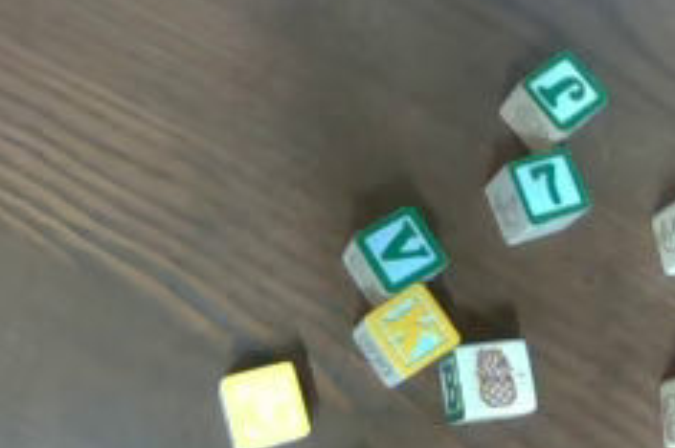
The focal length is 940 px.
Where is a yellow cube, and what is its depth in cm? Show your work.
Location: (409, 340)
Edges: (369, 359), (441, 311)
Size in pixels = √((441 − 369)² + (359 − 311)²) = 87 px
Physical size ≈ 3.5 cm
Depth = focal length × physical size / size in pixels = 940 × 3.5 / 87 = 37.8 cm
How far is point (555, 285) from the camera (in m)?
0.421
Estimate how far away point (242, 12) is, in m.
0.445
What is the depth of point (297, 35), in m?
0.444
